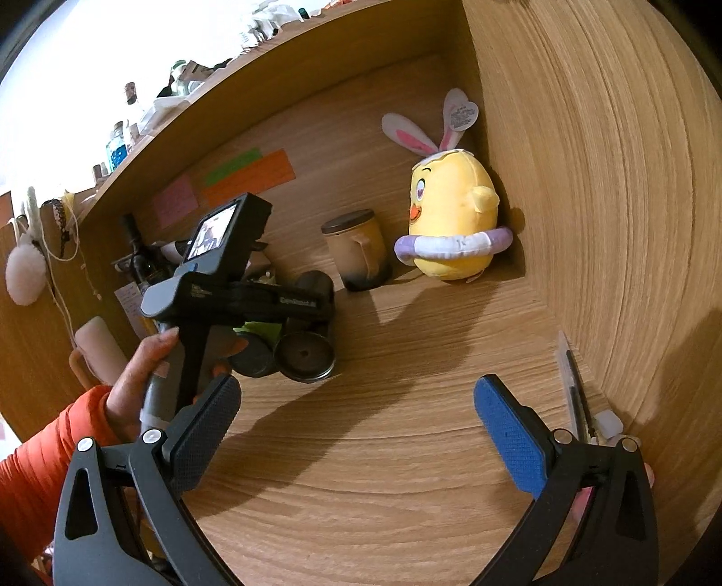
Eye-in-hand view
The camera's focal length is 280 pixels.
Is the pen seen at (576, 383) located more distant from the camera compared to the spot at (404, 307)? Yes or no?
no
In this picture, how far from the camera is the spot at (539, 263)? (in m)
About 0.254 meters from the camera.
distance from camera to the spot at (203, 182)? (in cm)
Roughly 49.8 centimeters.
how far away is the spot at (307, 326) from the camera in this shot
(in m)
I'd estimate 0.293 meters.
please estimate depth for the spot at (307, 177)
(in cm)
It's 46.5 centimeters away.
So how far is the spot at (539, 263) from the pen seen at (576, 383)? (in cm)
Just about 14.6 centimeters.
